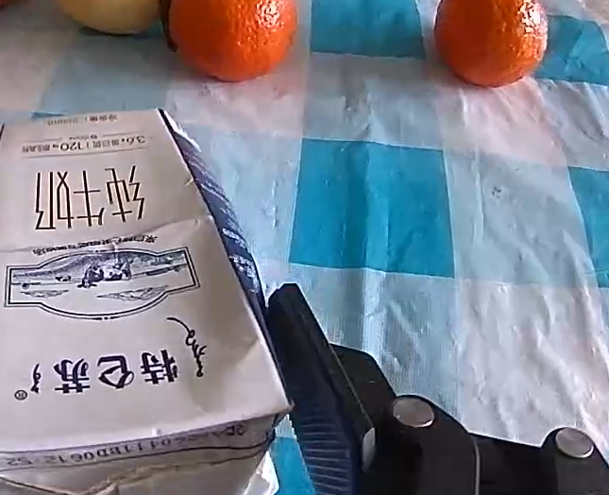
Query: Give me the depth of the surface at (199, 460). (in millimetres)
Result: 90 millimetres.
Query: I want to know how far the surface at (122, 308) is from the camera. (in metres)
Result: 0.099 metres.
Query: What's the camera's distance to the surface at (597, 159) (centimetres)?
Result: 22.3 centimetres.
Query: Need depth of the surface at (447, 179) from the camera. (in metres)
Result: 0.210 metres.
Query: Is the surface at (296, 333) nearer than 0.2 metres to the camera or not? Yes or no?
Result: Yes.
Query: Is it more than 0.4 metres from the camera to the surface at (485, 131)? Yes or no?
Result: No.
